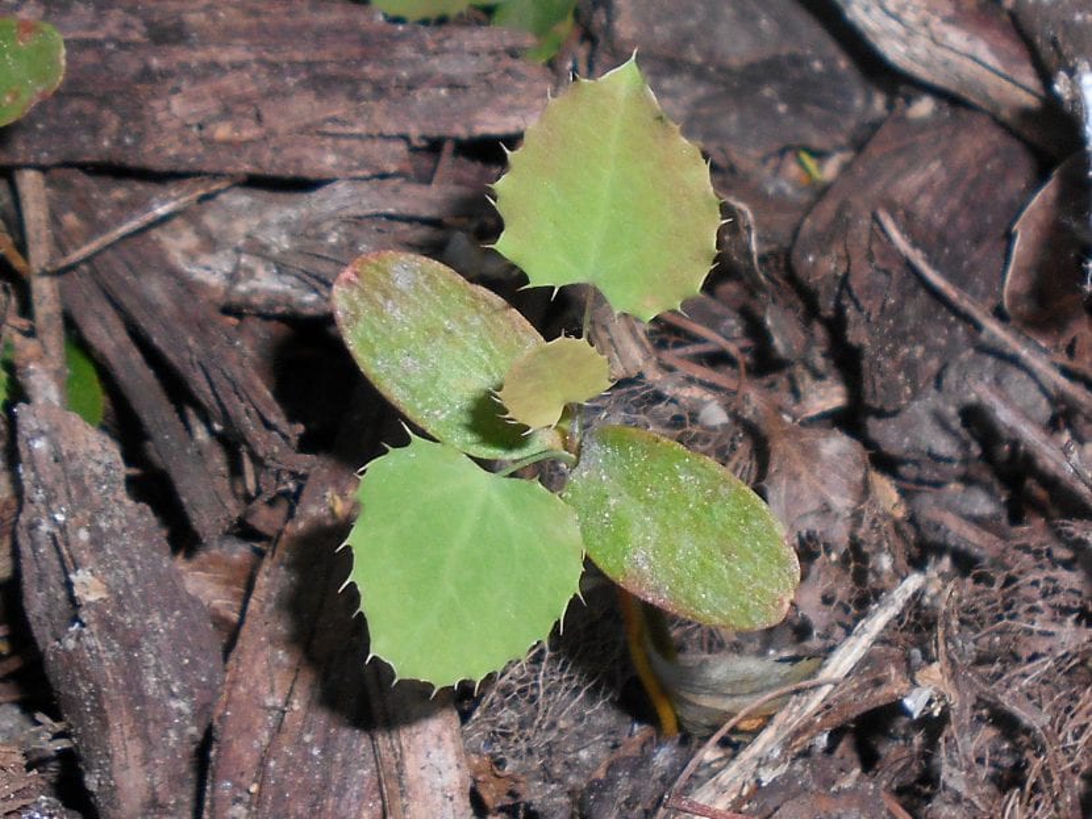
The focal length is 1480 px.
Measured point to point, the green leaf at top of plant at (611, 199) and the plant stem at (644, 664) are 1.4 inches apart.
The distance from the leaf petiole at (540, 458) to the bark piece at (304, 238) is 1.3 inches.
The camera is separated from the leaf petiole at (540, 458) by 3.8 inches.
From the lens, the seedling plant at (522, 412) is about 3.7 inches away.
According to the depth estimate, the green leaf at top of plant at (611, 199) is 3.7 inches from the camera.
